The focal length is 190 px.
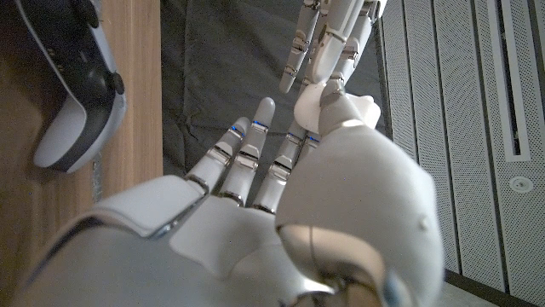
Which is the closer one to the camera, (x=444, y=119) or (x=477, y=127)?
(x=477, y=127)

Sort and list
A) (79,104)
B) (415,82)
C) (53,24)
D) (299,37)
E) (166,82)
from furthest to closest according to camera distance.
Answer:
(415,82), (166,82), (299,37), (79,104), (53,24)

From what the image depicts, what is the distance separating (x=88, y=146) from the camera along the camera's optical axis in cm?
16.2

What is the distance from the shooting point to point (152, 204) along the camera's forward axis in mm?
65

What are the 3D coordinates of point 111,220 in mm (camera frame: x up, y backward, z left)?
(-16, -56, 49)

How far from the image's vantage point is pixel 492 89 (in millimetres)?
1013

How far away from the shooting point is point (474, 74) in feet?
3.55

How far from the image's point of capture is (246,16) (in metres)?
0.61

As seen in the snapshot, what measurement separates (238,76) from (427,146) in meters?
1.35

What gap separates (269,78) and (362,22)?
47.0 cm

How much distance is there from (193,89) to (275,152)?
28.5 cm

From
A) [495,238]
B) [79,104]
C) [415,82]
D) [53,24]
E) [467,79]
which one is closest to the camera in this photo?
[53,24]

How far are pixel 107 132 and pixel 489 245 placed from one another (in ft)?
5.31

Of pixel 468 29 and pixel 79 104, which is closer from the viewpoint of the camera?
pixel 79 104

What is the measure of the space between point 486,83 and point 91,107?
1610 millimetres

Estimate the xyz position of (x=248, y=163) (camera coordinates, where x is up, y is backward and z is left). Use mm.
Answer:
(-2, -117, 17)

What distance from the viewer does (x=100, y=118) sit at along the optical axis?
168 mm

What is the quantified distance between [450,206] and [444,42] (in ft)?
3.18

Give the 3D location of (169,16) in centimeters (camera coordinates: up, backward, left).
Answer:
(36.7, -52.3, 29.6)

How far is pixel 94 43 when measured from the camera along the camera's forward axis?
5.89 inches

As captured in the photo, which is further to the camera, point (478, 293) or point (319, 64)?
point (478, 293)

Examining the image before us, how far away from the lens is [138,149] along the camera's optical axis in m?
0.34

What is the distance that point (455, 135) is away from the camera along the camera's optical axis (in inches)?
45.78
